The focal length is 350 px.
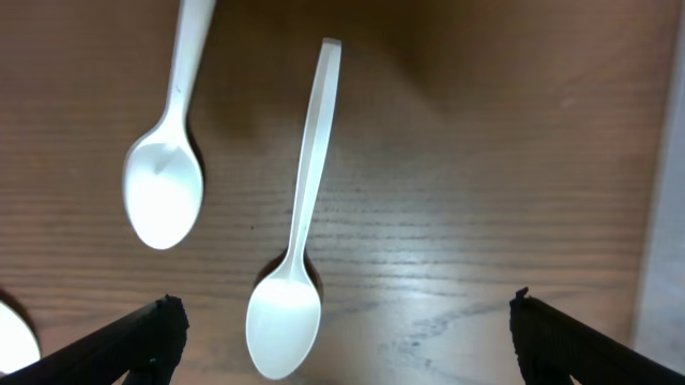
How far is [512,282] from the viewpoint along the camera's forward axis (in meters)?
0.181

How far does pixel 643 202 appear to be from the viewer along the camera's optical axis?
166 millimetres

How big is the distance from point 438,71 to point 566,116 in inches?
2.43

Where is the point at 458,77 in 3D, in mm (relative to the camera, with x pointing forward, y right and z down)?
(149, 48, -50)

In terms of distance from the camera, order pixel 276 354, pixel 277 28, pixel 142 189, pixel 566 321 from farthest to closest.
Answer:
pixel 276 354, pixel 142 189, pixel 277 28, pixel 566 321

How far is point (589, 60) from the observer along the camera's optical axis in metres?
0.146

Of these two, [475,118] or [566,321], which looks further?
[475,118]

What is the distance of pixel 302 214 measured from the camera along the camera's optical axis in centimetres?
16.8

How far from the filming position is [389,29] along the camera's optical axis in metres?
0.143

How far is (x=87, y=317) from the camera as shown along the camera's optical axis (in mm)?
192

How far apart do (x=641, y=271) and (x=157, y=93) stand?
9.86 inches

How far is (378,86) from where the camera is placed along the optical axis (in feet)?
0.492

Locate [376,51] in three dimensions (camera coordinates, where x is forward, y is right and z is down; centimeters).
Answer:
(14.5, 1.3, -5.9)

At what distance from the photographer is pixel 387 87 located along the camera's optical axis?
0.150 metres

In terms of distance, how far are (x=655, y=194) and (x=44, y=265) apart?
30.9cm

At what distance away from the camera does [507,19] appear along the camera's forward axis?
0.141 m

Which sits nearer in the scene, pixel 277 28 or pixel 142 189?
pixel 277 28

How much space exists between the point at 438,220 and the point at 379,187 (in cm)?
3.4

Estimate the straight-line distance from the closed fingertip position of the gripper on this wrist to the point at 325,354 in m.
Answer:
0.119

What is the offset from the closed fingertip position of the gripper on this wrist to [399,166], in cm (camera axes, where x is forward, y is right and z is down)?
(6.6, 2.6, -4.6)

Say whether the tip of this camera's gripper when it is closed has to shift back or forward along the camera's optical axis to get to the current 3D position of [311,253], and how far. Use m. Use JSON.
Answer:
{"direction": "forward", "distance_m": 0.082}

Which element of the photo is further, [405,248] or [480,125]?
[405,248]

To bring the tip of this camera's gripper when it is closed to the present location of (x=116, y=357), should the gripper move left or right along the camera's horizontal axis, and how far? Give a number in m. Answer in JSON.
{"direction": "left", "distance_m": 0.045}

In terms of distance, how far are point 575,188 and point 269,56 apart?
15.3 centimetres

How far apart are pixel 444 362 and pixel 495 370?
3.1cm

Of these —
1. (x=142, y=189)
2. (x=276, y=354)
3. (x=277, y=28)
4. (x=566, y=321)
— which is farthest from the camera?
(x=276, y=354)

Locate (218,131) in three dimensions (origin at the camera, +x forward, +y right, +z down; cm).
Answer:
(15.7, -5.7, -2.8)
